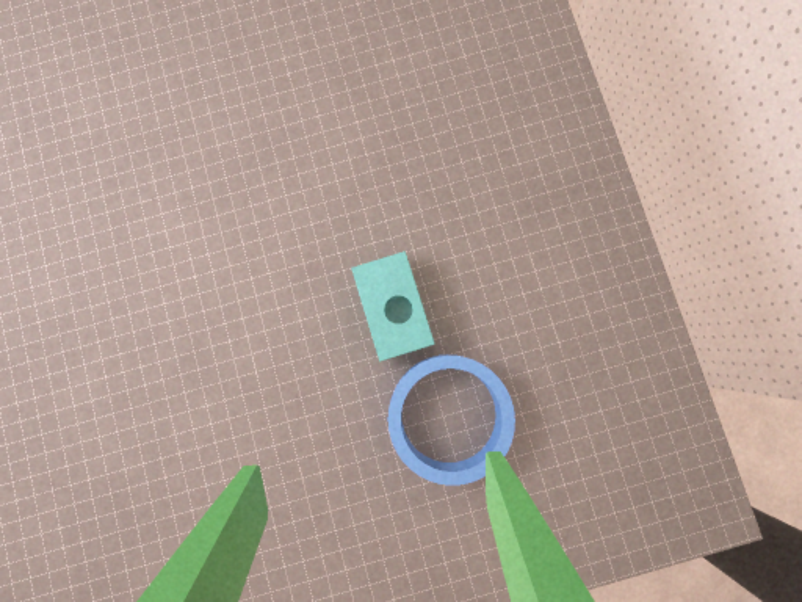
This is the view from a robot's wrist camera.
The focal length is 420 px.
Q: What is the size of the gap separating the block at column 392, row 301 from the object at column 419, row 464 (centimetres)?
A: 1.0 centimetres
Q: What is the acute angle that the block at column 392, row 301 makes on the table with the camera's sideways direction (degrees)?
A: 73 deg
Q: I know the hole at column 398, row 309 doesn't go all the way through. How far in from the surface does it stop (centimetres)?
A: 1.8 centimetres
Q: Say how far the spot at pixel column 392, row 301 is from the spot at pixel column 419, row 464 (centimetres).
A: 12.5 centimetres
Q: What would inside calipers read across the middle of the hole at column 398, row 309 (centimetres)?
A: 2.2 centimetres
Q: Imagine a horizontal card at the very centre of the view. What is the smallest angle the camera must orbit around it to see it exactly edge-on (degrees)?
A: 84 deg
